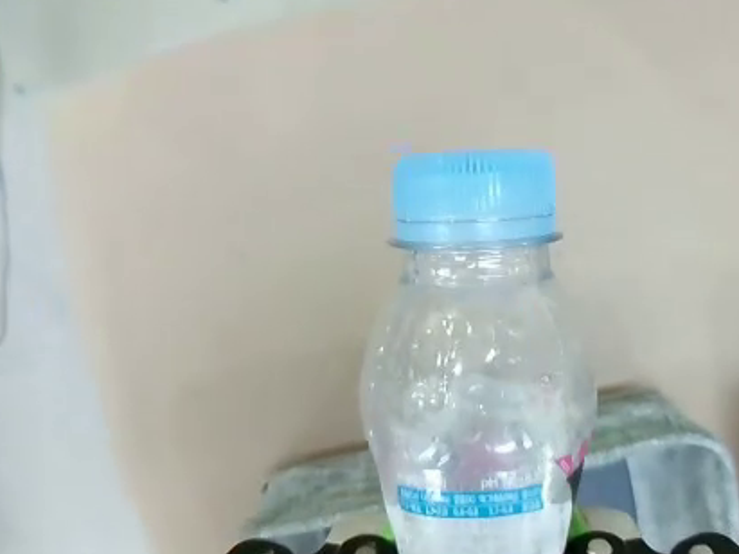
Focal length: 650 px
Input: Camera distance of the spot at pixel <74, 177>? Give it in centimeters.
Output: approximately 41.4cm
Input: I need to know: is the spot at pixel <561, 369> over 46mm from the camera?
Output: yes
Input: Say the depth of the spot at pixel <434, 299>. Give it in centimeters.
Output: approximately 10.4cm
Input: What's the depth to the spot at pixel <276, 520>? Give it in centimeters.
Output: approximately 33.8cm
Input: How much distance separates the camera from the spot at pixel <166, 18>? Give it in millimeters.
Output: approximately 1270mm
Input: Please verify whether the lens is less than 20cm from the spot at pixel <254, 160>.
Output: no
